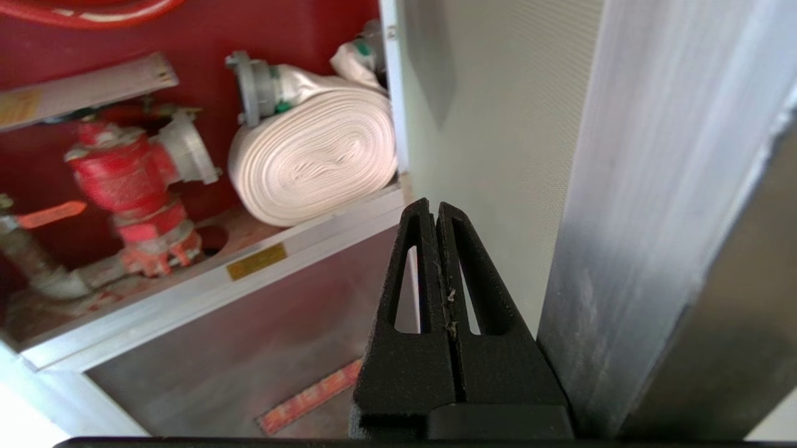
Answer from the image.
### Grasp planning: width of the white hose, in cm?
26 cm

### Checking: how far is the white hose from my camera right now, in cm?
65 cm

